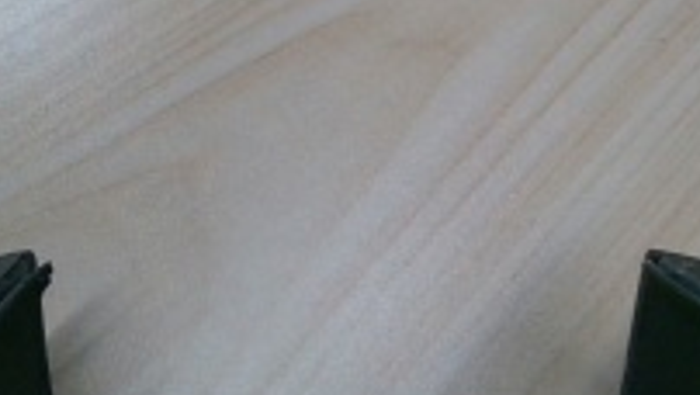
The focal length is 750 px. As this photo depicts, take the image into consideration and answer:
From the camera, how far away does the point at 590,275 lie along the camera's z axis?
0.119m

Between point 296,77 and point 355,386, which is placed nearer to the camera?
point 355,386

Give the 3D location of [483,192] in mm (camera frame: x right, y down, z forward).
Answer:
(21, -1, 125)

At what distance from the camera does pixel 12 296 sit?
0.255 feet

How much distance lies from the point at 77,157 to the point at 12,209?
14 mm

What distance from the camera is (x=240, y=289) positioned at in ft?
0.363

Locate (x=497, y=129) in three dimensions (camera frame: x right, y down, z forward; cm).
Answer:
(2.4, -1.1, 13.3)

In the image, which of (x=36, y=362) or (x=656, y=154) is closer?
(x=36, y=362)

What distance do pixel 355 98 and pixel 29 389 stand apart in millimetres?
75

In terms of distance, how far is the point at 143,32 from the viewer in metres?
0.136

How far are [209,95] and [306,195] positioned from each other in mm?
26

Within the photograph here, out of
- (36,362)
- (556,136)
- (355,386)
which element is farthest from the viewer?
(556,136)

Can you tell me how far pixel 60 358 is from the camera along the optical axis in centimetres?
10.2

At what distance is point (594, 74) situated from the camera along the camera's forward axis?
0.142m

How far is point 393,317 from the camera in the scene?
11.1cm

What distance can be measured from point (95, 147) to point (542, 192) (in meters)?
0.073

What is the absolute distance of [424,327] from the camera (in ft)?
0.365

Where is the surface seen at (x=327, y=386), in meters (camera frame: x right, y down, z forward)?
(-0.003, 0.027, 0.105)

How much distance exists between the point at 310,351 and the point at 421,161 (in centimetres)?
3.9

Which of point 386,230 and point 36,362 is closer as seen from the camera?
point 36,362

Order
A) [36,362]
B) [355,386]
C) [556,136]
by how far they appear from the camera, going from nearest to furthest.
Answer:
[36,362], [355,386], [556,136]

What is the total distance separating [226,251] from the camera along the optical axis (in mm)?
114
